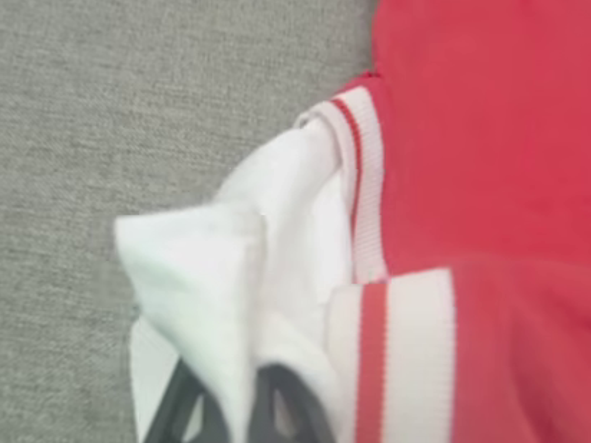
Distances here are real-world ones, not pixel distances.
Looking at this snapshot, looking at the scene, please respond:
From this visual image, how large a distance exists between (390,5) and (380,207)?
0.08 m

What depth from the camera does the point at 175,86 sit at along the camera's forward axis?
0.20 m

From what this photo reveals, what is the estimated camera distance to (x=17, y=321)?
14.7 cm

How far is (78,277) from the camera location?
6.11 inches

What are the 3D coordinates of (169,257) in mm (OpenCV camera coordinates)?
(-16, 5, 88)

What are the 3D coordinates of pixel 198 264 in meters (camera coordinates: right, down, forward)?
(-0.012, 0.005, 0.087)

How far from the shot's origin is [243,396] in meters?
0.08

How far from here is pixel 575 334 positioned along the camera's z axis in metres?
0.13

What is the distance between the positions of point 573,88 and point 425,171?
0.07m

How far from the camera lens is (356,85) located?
0.19m

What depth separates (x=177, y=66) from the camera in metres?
0.20

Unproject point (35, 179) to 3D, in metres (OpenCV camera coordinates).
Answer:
(-0.062, -0.010, 0.168)

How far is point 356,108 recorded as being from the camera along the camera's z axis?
18.3 cm

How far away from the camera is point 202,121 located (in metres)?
0.19

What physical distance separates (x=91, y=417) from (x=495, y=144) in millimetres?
128

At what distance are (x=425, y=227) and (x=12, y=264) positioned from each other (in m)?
0.10
